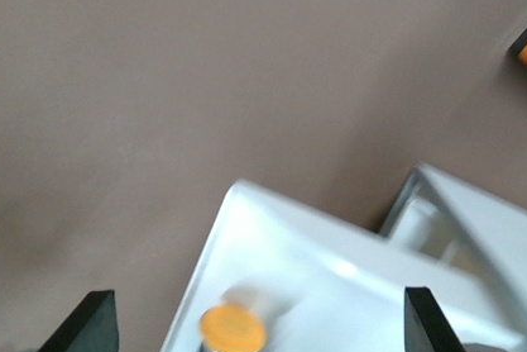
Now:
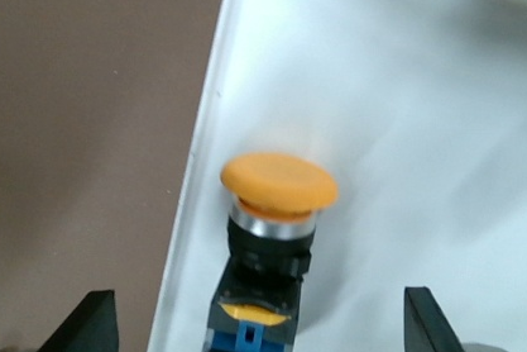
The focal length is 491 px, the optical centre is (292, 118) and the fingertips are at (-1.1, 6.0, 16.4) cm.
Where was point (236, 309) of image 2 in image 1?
out of view
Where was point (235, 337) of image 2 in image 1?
out of view
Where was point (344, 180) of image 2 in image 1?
[269, 329]
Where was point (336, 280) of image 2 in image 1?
out of view
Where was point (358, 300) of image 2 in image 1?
out of view
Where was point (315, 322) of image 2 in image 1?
out of view
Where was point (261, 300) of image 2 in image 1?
out of view
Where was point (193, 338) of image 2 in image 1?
out of view
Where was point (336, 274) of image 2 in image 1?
out of view
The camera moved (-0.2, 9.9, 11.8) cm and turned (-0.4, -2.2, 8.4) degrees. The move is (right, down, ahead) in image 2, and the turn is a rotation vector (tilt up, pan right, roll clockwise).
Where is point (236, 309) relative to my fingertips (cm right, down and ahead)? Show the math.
Same point in image 1: out of view, so can't triangulate
Depth by eye ≈ 15.4 cm
Right of the camera = (x - centre x) × depth / focal length = (236 - 292) × 15.4 / 491 = -1.8 cm
Down from the camera = (y - centre y) × depth / focal length = (309 - 118) × 15.4 / 491 = 6.0 cm
From the fingertips = (right, down, depth) - fingertips = (-1.8, 6.0, 15.4) - (-1.1, 6.0, 16.4) = (-0.7, 0.0, -1.0) cm
Would the fingertips close on that exact spot? yes
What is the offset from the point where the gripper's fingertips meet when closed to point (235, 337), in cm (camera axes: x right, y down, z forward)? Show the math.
Same point in image 1: out of view, so can't triangulate
Depth by eye ≈ 16.4 cm
Right of the camera = (x - centre x) × depth / focal length = (235 - 292) × 16.4 / 491 = -1.9 cm
Down from the camera = (y - centre y) × depth / focal length = (337 - 118) × 16.4 / 491 = 7.3 cm
From the fingertips = (right, down, depth) - fingertips = (-1.9, 7.3, 16.4) - (-1.1, 6.0, 16.4) = (-0.8, 1.3, 0.0) cm
Would the fingertips close on that exact spot? maybe
